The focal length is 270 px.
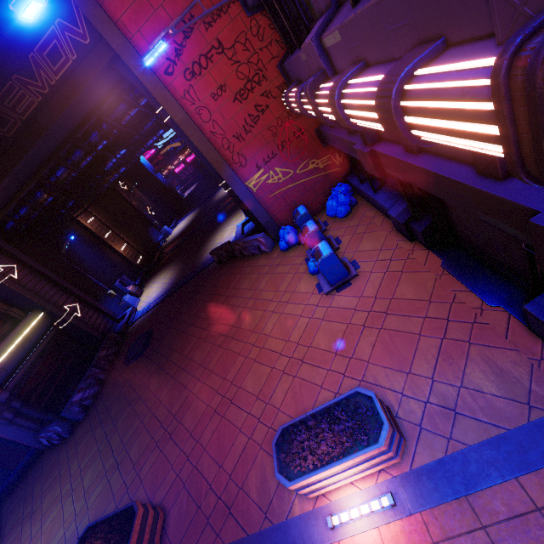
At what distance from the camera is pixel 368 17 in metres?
3.32

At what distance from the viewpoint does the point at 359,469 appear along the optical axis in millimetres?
4590

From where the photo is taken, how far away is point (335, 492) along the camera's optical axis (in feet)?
16.0

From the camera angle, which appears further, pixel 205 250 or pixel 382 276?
pixel 205 250

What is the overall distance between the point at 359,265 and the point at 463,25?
21.3ft

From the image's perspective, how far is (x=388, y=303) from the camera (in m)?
6.83

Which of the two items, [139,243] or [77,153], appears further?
[139,243]

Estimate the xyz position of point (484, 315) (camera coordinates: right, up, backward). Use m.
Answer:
(4.12, -0.85, -5.29)

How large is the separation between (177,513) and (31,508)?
9.06 metres

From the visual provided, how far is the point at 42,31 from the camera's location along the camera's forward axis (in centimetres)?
959

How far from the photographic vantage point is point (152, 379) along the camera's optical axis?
11602 mm

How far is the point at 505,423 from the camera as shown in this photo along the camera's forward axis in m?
4.11

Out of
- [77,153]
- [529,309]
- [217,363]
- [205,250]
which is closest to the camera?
[529,309]

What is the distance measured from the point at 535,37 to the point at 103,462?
13814 millimetres

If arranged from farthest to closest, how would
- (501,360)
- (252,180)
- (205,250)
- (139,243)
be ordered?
(139,243)
(205,250)
(252,180)
(501,360)

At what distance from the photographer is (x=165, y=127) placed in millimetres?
23375

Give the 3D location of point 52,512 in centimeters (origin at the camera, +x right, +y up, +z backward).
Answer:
(-783, -858, -969)

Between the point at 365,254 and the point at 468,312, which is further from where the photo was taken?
the point at 365,254

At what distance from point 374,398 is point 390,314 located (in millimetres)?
2480

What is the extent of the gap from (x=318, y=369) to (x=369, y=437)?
2.41 meters

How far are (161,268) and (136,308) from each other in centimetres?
483

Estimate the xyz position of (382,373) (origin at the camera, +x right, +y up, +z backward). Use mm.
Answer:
(2345, -2147, -5750)

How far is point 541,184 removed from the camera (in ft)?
6.12
